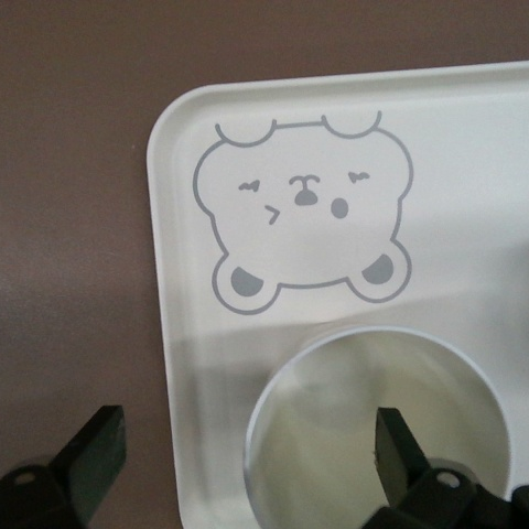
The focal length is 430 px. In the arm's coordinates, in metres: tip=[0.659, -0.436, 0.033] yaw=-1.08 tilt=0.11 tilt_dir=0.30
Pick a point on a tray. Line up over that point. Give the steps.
Tray: at (495, 165)
Going straight down, the gripper lands at: (250, 430)
Gap right in the image ≈ 0.118 m
Gap up in the image ≈ 0.110 m
Image right, in the arm's axes = (cos(yaw), sin(yaw)) = (cos(-1.08), sin(-1.08)) = (0.471, -0.882)
Image up, in the arm's axes = (-sin(yaw), cos(yaw)) = (0.882, 0.471)
Move = gap right × image right + gap up × image up = 0.118 × (0.471, -0.882) + 0.110 × (0.882, 0.471) = (0.153, -0.052) m
Target = tip + move = (0.659, -0.436) + (0.153, -0.052) = (0.812, -0.488) m
Length of the move = √(0.153² + (-0.052)²) = 0.162 m
Lined up before moving (within 0.02 m)? 0.162 ≥ 0.02, so no
